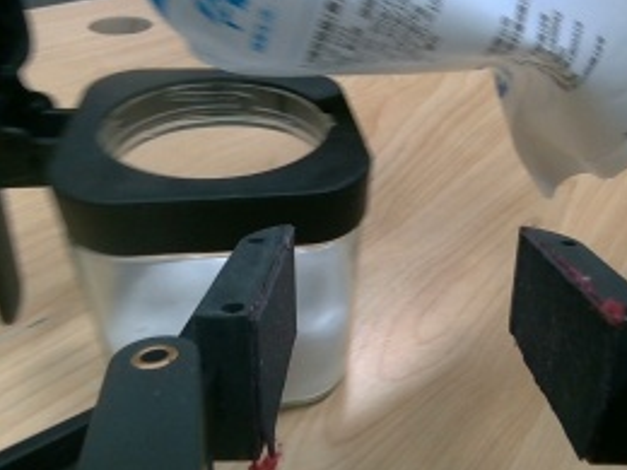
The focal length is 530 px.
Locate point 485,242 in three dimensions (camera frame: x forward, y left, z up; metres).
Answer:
(0.233, -0.078, -0.003)

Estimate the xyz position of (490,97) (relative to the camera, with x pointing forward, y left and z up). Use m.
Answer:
(0.364, -0.126, 0.098)

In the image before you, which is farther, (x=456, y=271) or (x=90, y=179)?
(x=456, y=271)

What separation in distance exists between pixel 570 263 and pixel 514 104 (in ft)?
0.28

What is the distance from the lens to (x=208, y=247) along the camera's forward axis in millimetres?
118

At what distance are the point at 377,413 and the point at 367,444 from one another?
0.038 ft

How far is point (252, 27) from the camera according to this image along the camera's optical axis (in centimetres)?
11.2

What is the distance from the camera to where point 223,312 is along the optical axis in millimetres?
71

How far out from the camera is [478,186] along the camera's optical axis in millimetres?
270

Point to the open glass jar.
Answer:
(215, 249)

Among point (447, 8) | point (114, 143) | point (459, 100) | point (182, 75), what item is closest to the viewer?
point (447, 8)

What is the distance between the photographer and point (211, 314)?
0.07 m

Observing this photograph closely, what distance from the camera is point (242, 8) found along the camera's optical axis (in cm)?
11.0

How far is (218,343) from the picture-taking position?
69 mm

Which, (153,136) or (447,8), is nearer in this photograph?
(447,8)

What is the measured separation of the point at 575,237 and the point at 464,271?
65 millimetres

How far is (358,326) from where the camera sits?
7.55 inches

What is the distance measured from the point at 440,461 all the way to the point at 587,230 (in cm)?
14.9
